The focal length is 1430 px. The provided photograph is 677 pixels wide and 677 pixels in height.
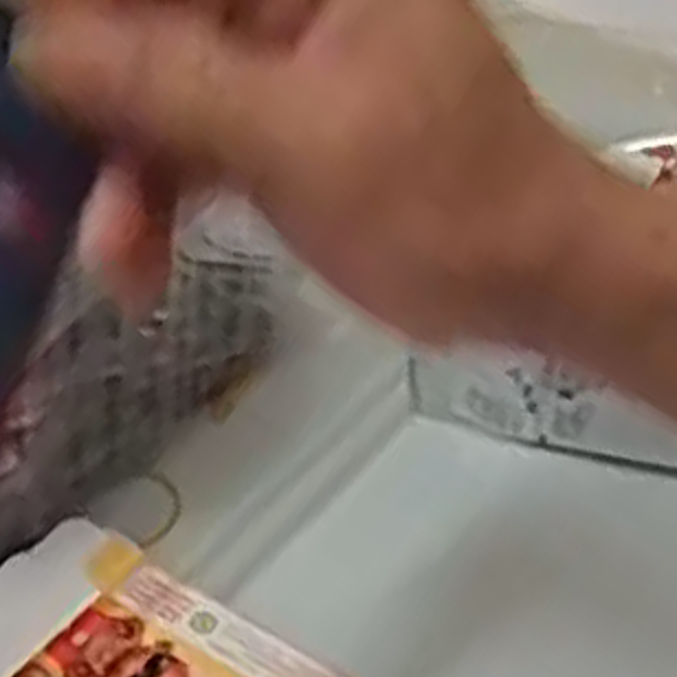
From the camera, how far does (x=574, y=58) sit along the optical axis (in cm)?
70.5

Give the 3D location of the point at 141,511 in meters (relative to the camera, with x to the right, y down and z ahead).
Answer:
(-0.070, 0.061, 0.504)

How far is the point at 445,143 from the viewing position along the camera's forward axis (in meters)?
0.280

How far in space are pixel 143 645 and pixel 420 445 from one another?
14.0cm

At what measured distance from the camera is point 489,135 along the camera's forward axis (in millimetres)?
285

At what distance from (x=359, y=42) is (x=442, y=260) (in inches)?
1.86

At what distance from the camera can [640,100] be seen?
2.287 ft

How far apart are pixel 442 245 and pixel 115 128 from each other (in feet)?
0.226

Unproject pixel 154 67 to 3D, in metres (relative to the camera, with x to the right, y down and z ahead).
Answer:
(-0.035, -0.052, 0.271)

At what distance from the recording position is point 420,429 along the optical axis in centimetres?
52.4

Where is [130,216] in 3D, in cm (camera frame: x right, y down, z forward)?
(-4.3, -2.5, 29.3)

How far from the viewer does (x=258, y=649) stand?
1.411ft

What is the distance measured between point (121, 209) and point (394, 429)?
249mm

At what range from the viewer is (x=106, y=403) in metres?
0.480

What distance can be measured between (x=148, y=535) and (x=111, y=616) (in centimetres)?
6.4

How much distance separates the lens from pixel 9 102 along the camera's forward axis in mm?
268

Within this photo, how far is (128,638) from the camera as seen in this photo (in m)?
0.433
